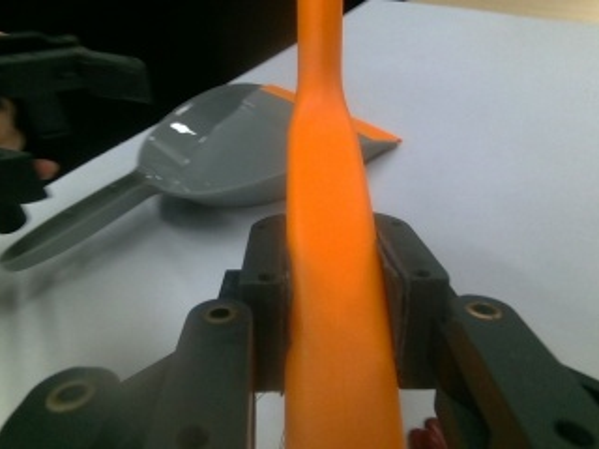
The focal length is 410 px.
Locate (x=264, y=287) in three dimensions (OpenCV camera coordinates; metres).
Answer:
(-0.006, 0.012, 0.075)

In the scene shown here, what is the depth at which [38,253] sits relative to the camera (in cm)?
25.5

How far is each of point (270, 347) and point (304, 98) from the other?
6.8 centimetres

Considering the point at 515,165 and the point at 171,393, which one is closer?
the point at 171,393

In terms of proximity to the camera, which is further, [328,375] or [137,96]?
[137,96]

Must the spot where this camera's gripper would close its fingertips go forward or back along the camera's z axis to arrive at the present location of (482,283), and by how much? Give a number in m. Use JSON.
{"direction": "forward", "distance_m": 0.065}

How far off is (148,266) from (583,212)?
0.242 metres

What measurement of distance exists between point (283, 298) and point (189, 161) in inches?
10.93

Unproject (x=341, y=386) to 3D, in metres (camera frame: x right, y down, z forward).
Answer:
(0.007, 0.029, 0.072)

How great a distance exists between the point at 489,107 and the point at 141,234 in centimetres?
25.2

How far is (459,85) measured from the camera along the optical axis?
29.3 centimetres

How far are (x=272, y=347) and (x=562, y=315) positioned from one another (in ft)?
0.441

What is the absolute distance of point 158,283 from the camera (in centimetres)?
24.7

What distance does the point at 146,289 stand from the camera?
9.71 inches

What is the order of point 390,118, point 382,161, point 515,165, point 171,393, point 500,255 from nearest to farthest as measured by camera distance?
point 171,393
point 500,255
point 515,165
point 382,161
point 390,118

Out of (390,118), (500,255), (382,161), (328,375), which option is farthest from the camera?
(390,118)

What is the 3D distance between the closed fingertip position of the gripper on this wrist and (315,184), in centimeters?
2.5

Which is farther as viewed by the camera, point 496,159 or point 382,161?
point 382,161

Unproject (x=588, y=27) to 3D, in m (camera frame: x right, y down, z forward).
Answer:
(0.205, -0.140, 0.292)

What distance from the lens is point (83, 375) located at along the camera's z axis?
0.060 m

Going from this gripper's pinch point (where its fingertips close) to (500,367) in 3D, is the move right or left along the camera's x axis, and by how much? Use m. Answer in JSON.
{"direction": "right", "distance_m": 0.022}

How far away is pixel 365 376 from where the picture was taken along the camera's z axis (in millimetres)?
73

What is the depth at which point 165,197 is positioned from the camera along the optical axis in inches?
12.47

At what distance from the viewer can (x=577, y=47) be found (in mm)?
279

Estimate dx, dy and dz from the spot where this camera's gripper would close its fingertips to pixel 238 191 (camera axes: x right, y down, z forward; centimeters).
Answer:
(-4.3, -2.8, 13.1)

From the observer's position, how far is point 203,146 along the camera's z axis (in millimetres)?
347

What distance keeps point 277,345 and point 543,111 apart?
24.2 centimetres
